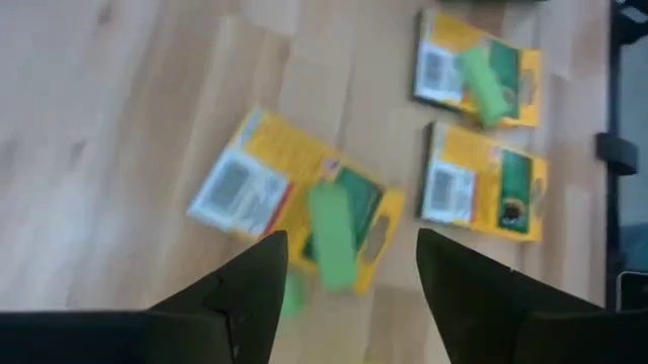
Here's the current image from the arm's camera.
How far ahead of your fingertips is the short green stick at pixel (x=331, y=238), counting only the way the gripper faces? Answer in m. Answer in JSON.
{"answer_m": 0.072}
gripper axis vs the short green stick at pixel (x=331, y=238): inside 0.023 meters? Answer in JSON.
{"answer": false}
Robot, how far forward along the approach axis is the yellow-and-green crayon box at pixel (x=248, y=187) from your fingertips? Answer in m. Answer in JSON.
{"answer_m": 0.077}
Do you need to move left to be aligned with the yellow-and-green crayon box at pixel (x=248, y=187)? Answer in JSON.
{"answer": true}
